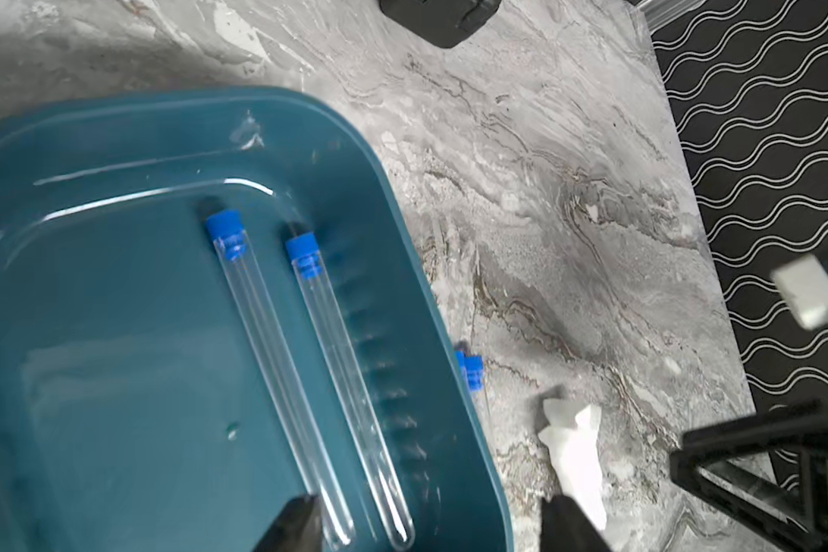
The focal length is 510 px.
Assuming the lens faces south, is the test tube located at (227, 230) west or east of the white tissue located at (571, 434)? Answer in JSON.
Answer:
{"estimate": "east"}
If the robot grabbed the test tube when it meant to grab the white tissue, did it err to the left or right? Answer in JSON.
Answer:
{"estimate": "left"}
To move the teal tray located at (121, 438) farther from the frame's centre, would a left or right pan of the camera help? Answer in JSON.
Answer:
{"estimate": "right"}
